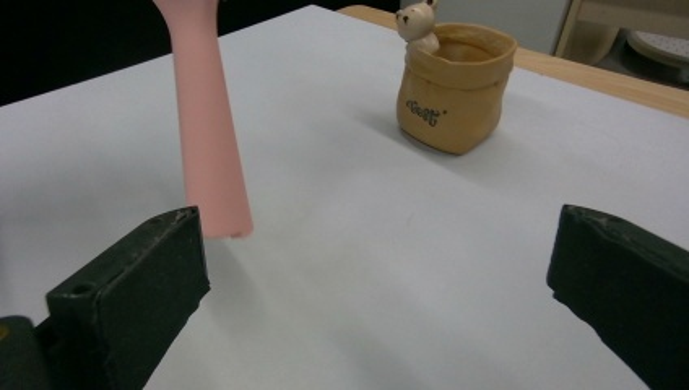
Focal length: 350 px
### Need to know how much deeper pixel 238,298 is than pixel 223,368. Reply in plain English.
Something like 29 millimeters.

### Need to know how much deeper pixel 246,257 is than pixel 286,346. Reply in plain English.
Something like 45 millimeters.

### Need to know how much deeper pixel 104,127 is than pixel 619,233. Reply in plain English.
Something like 292 millimeters.

### Estimate, in the real 3D scene, the distance from pixel 223,368 to pixel 619,233. Reply in plain English.
I'd say 178 millimeters.

### need distance pixel 559,192 to pixel 238,298
Reply in plain English.
Close to 225 millimeters.

### Measure how far pixel 104,127 and pixel 286,346 are from each other. Reply in plain English.
My estimate is 321 millimeters.

